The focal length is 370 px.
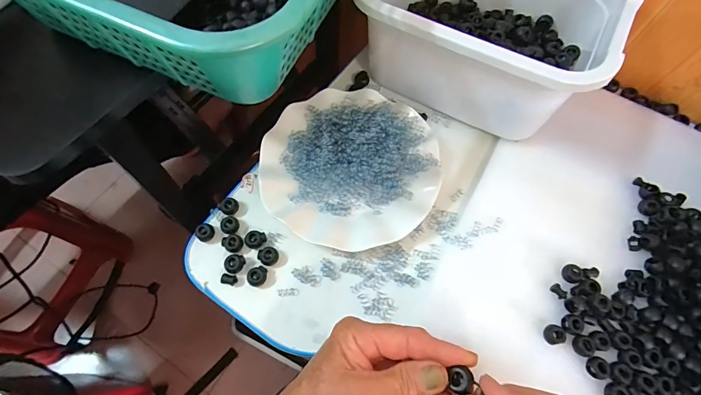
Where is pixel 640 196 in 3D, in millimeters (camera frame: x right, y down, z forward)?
(309, -1, 396)

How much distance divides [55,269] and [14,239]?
0.169m

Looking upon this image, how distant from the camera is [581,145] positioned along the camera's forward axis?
0.417 meters

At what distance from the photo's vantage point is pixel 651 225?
1.243ft

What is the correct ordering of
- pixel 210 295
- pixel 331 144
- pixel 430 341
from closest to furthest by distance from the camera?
1. pixel 430 341
2. pixel 210 295
3. pixel 331 144

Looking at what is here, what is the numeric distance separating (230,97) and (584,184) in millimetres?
367

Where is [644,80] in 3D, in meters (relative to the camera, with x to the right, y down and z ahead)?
(0.357, -0.142, 0.453)

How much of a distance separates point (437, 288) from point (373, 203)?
0.104m

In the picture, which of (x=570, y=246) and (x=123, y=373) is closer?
(x=570, y=246)

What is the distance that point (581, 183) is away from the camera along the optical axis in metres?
0.398

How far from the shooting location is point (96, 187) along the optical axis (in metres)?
1.103

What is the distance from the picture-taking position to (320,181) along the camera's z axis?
1.269 ft

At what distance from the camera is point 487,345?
32.7cm

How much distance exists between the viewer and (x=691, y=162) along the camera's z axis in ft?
1.380

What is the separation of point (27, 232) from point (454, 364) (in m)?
1.261

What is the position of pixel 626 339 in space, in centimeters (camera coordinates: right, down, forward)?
(24.5, 12.6, 33.1)

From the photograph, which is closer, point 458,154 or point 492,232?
point 492,232

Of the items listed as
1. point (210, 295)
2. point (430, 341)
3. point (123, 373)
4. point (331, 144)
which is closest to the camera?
point (430, 341)

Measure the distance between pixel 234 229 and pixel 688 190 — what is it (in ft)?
1.575

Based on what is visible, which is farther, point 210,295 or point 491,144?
point 491,144

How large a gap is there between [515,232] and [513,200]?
37mm

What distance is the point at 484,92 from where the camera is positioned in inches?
14.69

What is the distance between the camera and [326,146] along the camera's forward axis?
386mm
